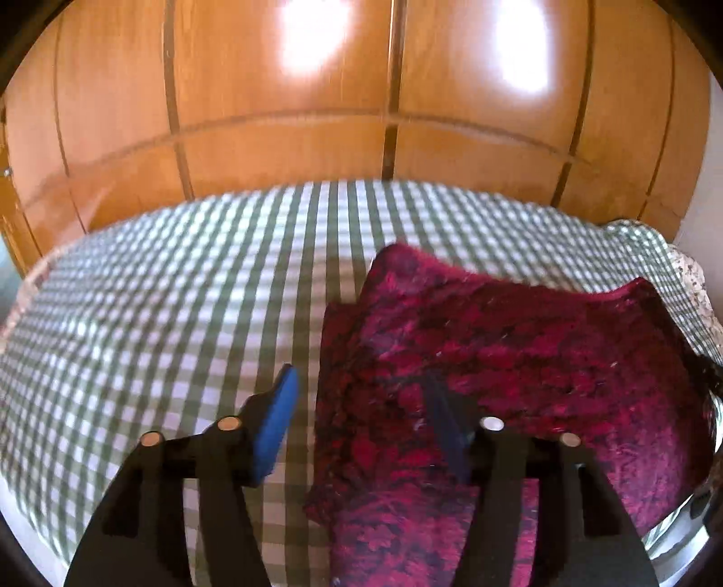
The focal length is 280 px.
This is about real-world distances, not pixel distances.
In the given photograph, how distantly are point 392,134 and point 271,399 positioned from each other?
1.364ft

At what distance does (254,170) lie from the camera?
0.398 m

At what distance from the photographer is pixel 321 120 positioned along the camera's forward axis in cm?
34.9

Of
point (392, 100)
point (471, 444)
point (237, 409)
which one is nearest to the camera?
point (471, 444)

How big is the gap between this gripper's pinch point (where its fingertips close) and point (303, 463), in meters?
0.084

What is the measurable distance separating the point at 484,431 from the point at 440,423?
0.072 feet

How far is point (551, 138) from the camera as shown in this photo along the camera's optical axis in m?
0.376

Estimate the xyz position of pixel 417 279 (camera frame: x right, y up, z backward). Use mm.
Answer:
(40, 15, -200)

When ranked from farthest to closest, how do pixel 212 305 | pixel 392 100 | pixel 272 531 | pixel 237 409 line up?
1. pixel 392 100
2. pixel 212 305
3. pixel 237 409
4. pixel 272 531

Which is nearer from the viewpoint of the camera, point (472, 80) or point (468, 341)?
point (468, 341)

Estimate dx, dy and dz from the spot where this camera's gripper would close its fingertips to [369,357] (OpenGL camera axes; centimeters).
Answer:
(0.5, 0.0, -3.5)

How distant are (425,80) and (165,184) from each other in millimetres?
487

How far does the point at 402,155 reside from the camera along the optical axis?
401 mm

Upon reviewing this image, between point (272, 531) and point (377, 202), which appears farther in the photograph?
point (377, 202)

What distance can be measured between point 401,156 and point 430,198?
0.087 meters

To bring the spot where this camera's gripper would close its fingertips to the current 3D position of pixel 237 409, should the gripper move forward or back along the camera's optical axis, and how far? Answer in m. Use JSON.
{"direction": "forward", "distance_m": 0.047}

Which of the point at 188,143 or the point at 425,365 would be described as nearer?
the point at 425,365

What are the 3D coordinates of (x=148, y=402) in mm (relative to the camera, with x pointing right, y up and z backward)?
(-174, -83, -166)

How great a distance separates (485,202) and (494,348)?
34.8 cm

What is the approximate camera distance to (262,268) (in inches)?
11.40

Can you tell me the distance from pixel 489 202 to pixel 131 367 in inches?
21.44

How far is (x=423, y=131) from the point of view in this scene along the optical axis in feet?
1.226

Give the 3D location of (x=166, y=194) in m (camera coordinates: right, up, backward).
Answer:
(-0.376, 0.202, -0.409)

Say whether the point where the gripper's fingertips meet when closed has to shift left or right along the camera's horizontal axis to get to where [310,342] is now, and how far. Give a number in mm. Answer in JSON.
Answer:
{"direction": "left", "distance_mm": 43}

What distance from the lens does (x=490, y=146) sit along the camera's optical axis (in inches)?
15.60

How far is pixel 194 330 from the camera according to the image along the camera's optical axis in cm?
22.6

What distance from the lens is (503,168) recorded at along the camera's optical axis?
1.398 ft
